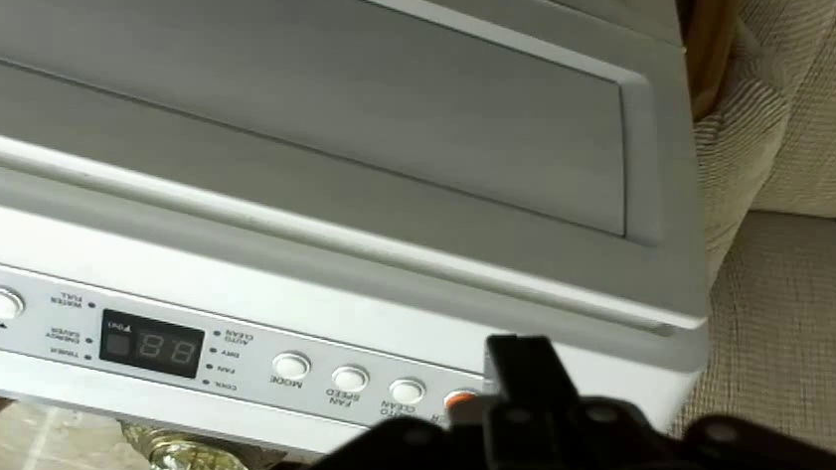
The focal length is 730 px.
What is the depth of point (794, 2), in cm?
57.4
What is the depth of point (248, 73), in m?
0.299
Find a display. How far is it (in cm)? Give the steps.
Location: (145, 343)
Opposite edges: (101, 333), (199, 355)
Size in the image = √((199 − 101)² + (355 − 333)²) = 100 px
Real size ≈ 4.0 cm
Distance from the camera = focal length × real size / size in the image = 730 × 4.0 / 100 = 29.2 cm
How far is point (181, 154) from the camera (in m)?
0.269
